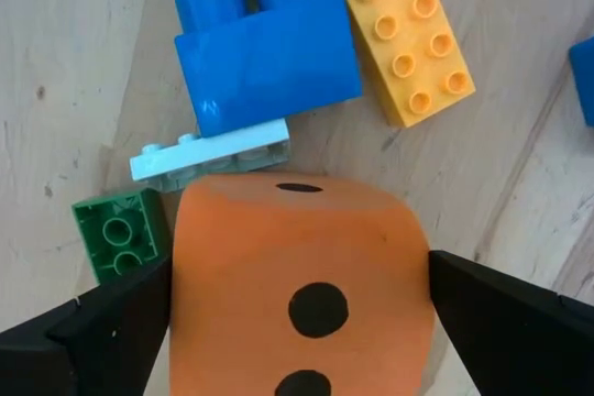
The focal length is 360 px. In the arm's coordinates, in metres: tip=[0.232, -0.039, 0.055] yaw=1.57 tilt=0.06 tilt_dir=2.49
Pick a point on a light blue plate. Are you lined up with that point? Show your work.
Light blue plate: at (209, 155)
Where the gripper would land: (298, 263)
Gap right in the image ≈ -0.031 m
Gap up in the image ≈ 0.027 m
Image right, in the arm's axes = (cos(yaw), sin(yaw)) = (cos(1.57), sin(1.57)) = (0.001, 1.000)
Image up, in the arm's axes = (-sin(yaw), cos(yaw)) = (-1.000, 0.001)
Move = gap right × image right + gap up × image up = -0.031 × (0.001, 1.000) + 0.027 × (-1.000, 0.001) = (-0.027, -0.031) m
Goal = tip + move = (0.232, -0.039) + (-0.027, -0.031) = (0.205, -0.070) m
Length of the move = √((-0.027)² + (-0.031)²) = 0.041 m
Lined up (within 0.02 m)? 0.041 ≥ 0.02, so no
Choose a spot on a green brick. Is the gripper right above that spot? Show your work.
Green brick: at (118, 230)
Where the gripper would land: (298, 263)
Gap right in the image ≈ -0.072 m
Gap up in the image ≈ -0.005 m (measured parallel to the ground, though from here the point appears above the landing spot)
Image right, in the arm's axes = (cos(yaw), sin(yaw)) = (cos(1.57), sin(1.57)) = (0.001, 1.000)
Image up, in the arm's axes = (-sin(yaw), cos(yaw)) = (-1.000, 0.001)
Move = gap right × image right + gap up × image up = -0.072 × (0.001, 1.000) + (-0.005) × (-1.000, 0.001) = (0.005, -0.072) m
Goal = tip + move = (0.232, -0.039) + (0.005, -0.072) = (0.237, -0.111) m
Length of the move = √(0.005² + (-0.072)²) = 0.072 m
Lined up (within 0.02 m)? 0.072 ≥ 0.02, so no
